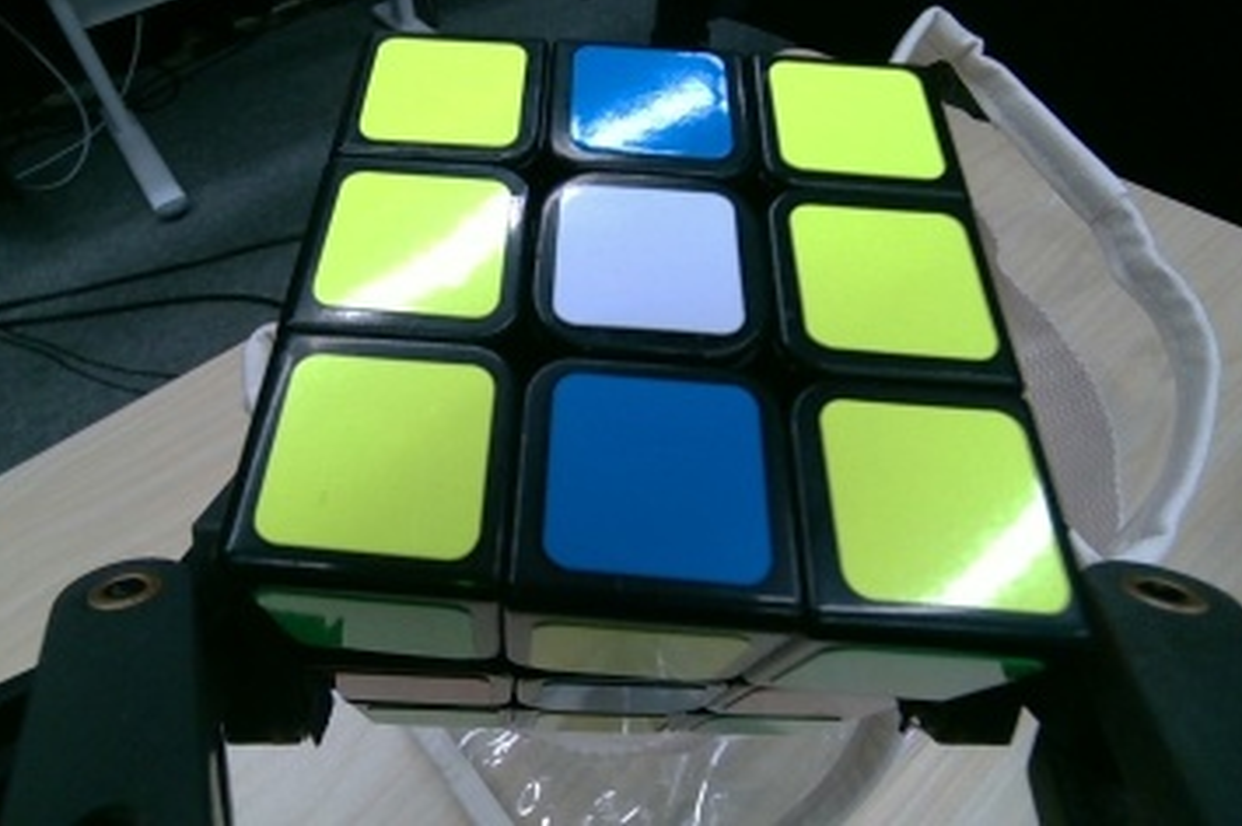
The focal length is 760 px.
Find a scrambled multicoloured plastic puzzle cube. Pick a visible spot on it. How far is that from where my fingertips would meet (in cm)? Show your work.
Where the fingertips would meet: pixel (593, 456), depth ≈ 11.4 cm
Scrambled multicoloured plastic puzzle cube: pixel (645, 495), depth ≈ 6.5 cm
Ahead = object depth - fingertip depth = 6.5 - 11.4 = -4.9 cm
Right of the fingertips ≈ 0.0 cm
Down from the fingertips ≈ 0.0 cm
Straight-line distance = √(ahead² + right² + down²) = √((-4.9)² + 0.0² + 0.0²) = 4.9 cm
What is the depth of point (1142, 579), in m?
0.068
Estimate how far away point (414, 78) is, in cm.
9.1
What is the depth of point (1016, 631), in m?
0.061
